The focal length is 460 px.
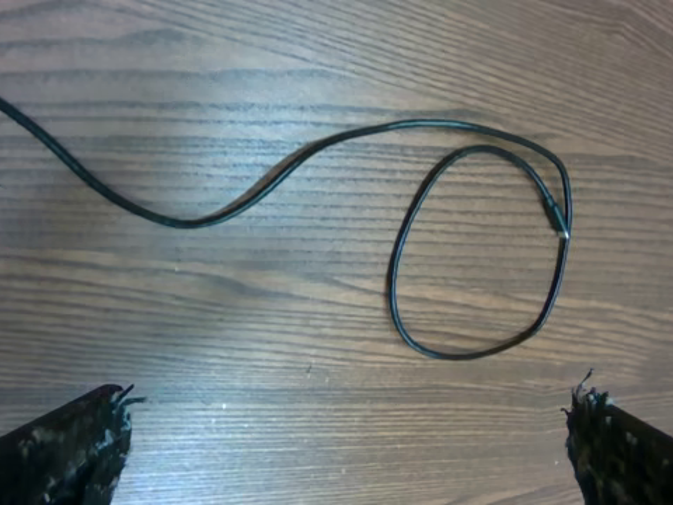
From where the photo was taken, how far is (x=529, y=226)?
0.329m

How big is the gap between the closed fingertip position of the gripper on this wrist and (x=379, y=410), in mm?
231

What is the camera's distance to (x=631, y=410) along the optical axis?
400 millimetres

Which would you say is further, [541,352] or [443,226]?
[541,352]

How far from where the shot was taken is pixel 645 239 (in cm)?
37.1

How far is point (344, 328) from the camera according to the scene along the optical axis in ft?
0.962

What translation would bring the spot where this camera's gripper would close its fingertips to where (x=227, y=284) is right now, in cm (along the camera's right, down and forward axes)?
(-6.5, -1.6, 17.0)

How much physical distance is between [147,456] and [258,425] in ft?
0.210

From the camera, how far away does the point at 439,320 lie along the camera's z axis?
0.316 meters

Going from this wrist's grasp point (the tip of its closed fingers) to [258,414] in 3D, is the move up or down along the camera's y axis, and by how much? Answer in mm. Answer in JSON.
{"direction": "down", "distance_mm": 66}

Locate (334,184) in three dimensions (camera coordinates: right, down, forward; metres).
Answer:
(-0.001, -0.041, 0.276)

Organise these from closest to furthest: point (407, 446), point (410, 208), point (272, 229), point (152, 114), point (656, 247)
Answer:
point (152, 114), point (272, 229), point (410, 208), point (407, 446), point (656, 247)

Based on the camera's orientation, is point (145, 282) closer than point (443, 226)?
Yes

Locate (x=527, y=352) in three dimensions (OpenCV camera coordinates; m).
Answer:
(0.149, 0.078, 0.348)

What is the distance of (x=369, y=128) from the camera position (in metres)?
0.277

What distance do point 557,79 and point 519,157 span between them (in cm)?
6.5

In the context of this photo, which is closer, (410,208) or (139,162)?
(139,162)

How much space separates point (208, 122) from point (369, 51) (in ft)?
0.342

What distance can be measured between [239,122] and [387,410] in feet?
0.690

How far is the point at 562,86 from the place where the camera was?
0.319 m

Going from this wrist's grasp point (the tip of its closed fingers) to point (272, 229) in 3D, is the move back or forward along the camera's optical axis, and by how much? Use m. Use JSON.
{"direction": "forward", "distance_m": 0.173}

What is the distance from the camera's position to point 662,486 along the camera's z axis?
66 millimetres

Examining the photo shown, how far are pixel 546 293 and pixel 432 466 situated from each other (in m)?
0.156

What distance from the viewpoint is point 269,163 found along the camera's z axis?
0.262 metres

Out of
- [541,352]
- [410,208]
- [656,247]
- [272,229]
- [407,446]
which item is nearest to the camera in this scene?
[272,229]

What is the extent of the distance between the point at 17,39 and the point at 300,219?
16.0 cm

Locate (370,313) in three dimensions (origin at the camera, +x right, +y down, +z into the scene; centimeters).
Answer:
(2.3, 4.0, 29.7)
